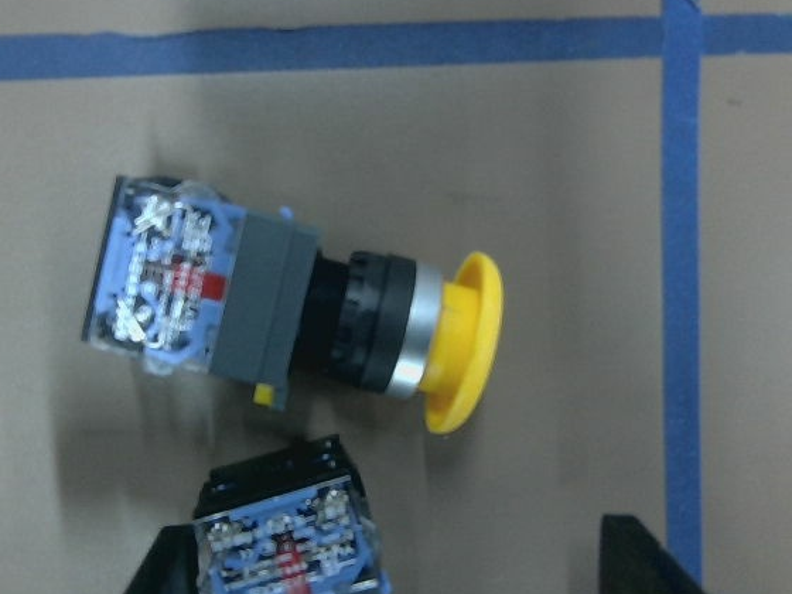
- Please say if the yellow button located at <297, 304> is on the left or right of the tool. Tell me briefly.
- Looks like left.
- State the up/down offset of the yellow button located at <297, 304> from the gripper's pointing line in the tool frame. Round it. Tell me briefly.
- Roughly 6 cm up.
